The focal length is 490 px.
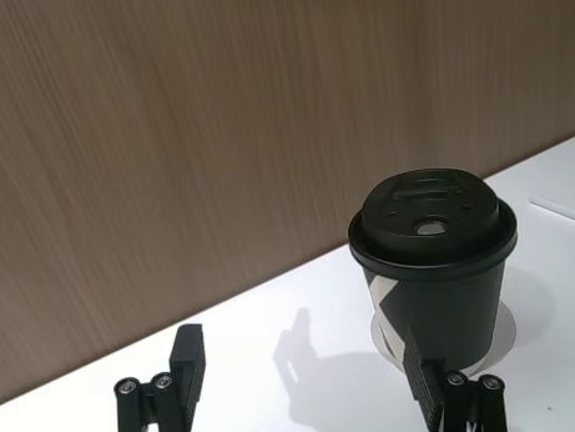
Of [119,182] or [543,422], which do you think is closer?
[543,422]

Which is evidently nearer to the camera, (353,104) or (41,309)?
(41,309)

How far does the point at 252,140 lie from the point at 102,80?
4.40 inches

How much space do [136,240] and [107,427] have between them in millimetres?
127

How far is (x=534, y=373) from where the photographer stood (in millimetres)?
280

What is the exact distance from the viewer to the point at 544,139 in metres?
0.528

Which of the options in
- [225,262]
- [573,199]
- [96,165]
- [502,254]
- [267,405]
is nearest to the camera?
[502,254]

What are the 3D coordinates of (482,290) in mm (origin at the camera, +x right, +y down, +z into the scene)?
(97, 37, 244)

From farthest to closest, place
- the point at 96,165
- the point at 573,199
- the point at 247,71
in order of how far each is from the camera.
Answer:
the point at 573,199 > the point at 247,71 > the point at 96,165

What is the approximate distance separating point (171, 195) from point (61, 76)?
10.4 cm

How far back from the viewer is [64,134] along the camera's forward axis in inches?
12.21

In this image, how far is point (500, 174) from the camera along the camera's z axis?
1.671ft

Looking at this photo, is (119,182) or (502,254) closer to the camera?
(502,254)

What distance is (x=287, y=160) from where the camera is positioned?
392 millimetres

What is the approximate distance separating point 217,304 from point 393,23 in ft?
0.874

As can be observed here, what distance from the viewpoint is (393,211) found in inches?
10.32

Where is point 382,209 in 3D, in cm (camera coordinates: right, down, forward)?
(5.1, -0.3, 26.6)

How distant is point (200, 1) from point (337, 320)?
23.6 centimetres

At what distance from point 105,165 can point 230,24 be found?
0.126 meters

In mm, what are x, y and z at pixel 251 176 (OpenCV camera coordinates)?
(-28, -30, 382)

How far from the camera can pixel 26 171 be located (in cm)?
30.7

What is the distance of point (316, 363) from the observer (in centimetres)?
32.4

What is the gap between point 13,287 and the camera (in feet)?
1.068
